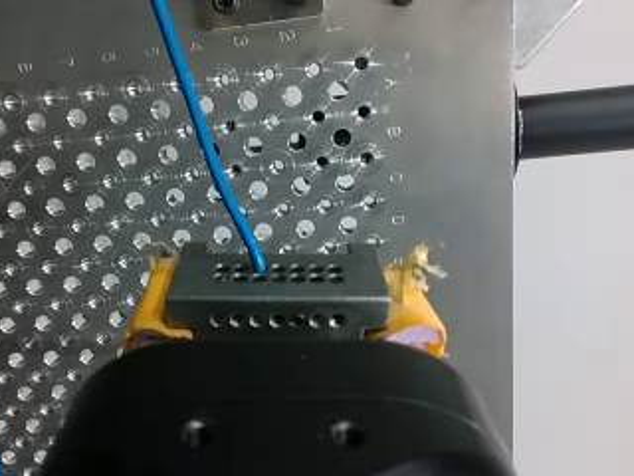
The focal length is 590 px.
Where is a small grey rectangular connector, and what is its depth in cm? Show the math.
Location: (319, 298)
Edges: (171, 291), (387, 291)
Apparent span = 387 − 171 = 216 px
Actual span ≈ 4.2 cm
Depth = focal length × actual span / apparent span = 590 × 4.2 / 216 = 11.5 cm
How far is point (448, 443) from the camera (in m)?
0.072
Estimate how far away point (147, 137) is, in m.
0.279
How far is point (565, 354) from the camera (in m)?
0.319
